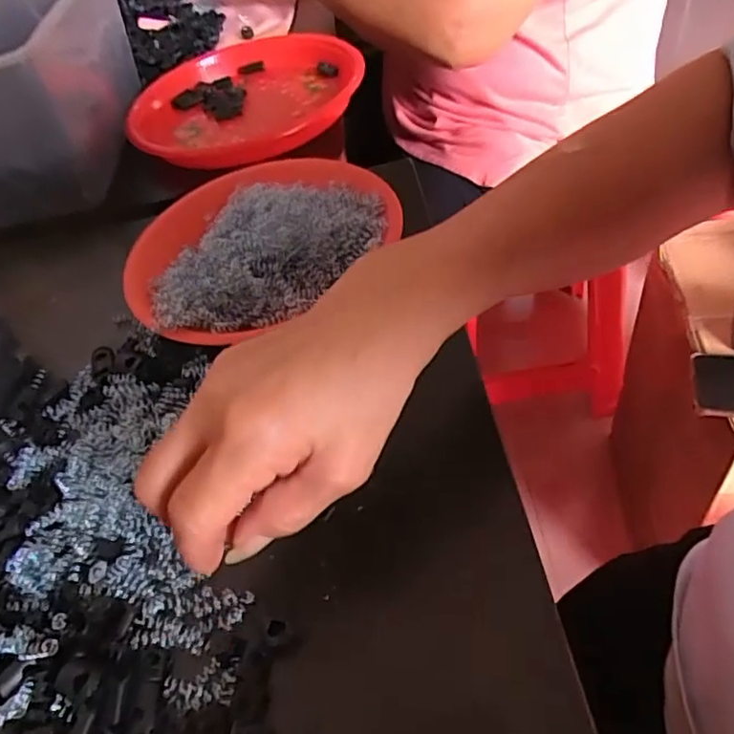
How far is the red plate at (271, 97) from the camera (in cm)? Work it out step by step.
Edge pixels: (127, 136), (364, 71)
Real span ≈ 24.9 cm
Apparent span = √((364 - 127)² + (136 - 71)²) = 246 px
Focal length ≈ 600 px
Depth = focal length × real span / apparent span = 600 × 24.9 / 246 = 60.7 cm
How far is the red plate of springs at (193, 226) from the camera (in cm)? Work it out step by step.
Edge pixels: (137, 320), (364, 168)
Real span ≈ 19.6 cm
Apparent span = √((364 - 137)² + (320 - 168)²) = 273 px
Depth = focal length × real span / apparent span = 600 × 19.6 / 273 = 43.1 cm
